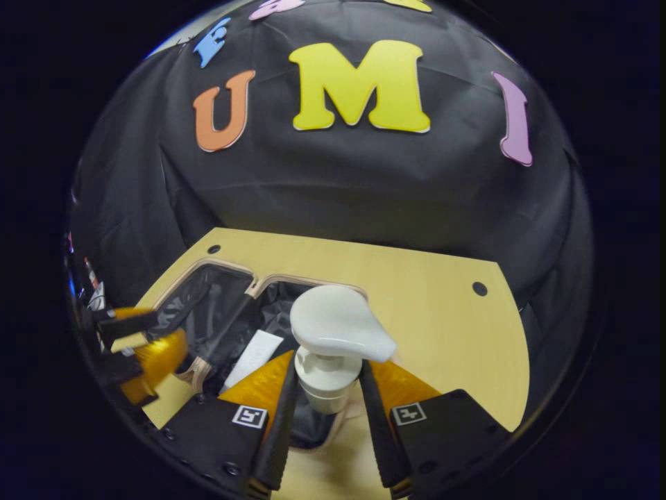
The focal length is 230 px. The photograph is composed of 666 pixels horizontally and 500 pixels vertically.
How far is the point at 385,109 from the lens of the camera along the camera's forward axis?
1.488ft

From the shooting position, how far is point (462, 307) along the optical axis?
1.465 feet

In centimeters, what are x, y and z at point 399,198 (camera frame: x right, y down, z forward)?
(18.3, -16.1, 59.3)

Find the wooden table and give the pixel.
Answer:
(438, 327)

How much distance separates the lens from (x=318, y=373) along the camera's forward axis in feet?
0.344

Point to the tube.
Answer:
(254,355)

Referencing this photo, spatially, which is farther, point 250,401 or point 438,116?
point 438,116

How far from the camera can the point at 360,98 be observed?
1.479ft

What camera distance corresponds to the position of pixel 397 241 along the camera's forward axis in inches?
26.62

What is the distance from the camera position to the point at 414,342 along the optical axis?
1.254 ft

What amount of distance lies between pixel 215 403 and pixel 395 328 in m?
0.408

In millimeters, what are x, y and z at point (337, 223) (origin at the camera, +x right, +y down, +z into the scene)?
(14, -90, 679)

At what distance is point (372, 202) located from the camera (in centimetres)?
61.6

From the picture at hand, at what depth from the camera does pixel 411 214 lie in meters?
0.614

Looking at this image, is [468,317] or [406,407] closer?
[406,407]

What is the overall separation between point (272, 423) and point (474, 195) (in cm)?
69.3

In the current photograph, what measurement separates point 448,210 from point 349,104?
41.8cm

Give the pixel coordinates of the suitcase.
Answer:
[209, 305]

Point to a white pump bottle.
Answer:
(337, 332)

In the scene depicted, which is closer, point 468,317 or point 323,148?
point 468,317

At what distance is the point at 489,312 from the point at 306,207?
589 mm
